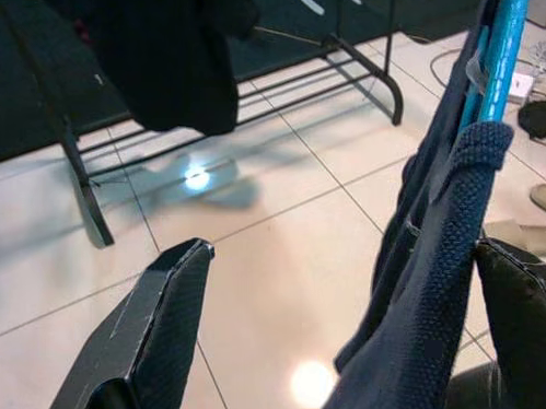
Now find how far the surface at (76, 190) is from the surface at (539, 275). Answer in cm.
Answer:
roughly 124.9 cm
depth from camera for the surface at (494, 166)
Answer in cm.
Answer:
Maybe 9.9 cm.
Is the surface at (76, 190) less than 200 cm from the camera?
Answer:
Yes.
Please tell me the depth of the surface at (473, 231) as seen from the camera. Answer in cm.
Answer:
Around 9.6 cm.
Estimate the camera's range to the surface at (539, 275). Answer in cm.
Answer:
Approximately 8.1 cm.
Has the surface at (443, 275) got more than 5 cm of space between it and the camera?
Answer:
Yes.
